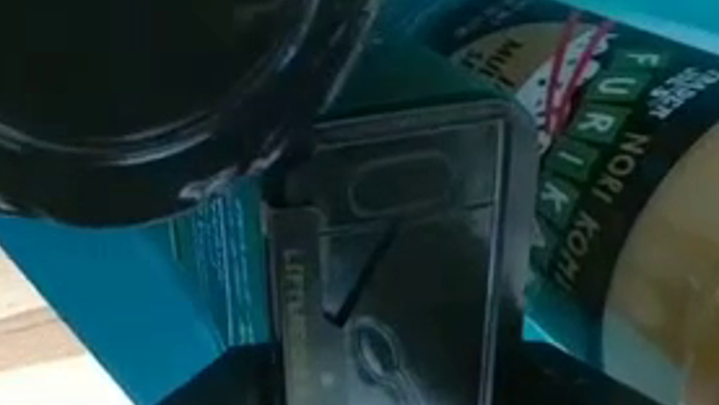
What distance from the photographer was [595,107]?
0.123m

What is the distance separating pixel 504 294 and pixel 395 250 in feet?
0.051

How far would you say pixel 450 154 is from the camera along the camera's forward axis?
0.281ft

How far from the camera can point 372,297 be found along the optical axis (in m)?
0.090

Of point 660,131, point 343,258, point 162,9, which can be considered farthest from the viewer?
point 660,131

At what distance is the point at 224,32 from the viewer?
0.206ft

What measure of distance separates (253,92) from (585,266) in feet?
0.207

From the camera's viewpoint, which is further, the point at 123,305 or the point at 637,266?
the point at 123,305

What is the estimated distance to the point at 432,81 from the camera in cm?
8.9

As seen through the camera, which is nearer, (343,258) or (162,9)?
(162,9)

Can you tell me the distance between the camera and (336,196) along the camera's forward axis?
0.275ft

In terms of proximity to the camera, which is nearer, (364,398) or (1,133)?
(1,133)

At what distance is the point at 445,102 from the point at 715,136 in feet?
0.138

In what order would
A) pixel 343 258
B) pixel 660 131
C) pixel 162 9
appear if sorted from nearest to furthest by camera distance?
pixel 162 9 < pixel 343 258 < pixel 660 131

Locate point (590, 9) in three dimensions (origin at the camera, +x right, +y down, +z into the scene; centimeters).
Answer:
(4.0, -3.3, 14.8)

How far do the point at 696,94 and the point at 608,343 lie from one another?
35 mm

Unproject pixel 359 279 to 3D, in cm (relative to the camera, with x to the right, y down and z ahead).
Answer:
(0.0, 0.8, 8.9)

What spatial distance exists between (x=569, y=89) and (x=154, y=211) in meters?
0.080

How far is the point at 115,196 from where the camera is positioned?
6.6 cm

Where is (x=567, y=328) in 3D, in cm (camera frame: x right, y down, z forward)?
(2.9, 1.8, 11.8)

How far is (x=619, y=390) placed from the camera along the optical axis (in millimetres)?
90

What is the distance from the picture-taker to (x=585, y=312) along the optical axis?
11.3cm

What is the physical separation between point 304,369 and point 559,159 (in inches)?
2.05
